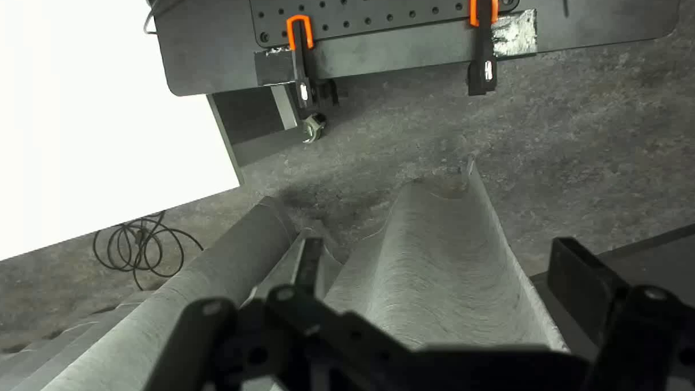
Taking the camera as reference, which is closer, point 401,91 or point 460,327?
point 460,327

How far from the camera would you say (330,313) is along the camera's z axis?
0.340ft

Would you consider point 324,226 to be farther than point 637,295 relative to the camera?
Yes

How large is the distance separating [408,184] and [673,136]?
84.9cm

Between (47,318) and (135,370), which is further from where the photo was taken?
(47,318)

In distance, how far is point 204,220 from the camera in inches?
73.14

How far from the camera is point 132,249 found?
208.4cm

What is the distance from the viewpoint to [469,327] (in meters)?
0.618

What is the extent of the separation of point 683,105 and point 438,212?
868mm

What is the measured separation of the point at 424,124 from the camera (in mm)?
1499

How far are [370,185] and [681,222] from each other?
106.1 cm

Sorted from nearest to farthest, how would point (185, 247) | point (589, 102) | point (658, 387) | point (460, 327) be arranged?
1. point (658, 387)
2. point (460, 327)
3. point (589, 102)
4. point (185, 247)

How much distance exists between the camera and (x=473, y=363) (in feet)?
0.300

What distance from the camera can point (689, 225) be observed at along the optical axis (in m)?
1.391

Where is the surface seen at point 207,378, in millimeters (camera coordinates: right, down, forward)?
(-29, 37, 86)

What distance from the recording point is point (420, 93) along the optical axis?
147.2 centimetres

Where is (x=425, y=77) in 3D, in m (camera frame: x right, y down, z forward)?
(0.273, -0.410, 1.453)

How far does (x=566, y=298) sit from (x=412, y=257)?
0.646 m

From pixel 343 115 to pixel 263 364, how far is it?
148.9cm

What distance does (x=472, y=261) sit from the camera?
84.6 cm

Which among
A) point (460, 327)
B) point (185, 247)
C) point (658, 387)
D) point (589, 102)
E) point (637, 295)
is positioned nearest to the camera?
point (658, 387)

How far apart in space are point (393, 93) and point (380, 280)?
92.8cm

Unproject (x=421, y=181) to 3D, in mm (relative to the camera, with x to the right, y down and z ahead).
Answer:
(277, -53, 1550)
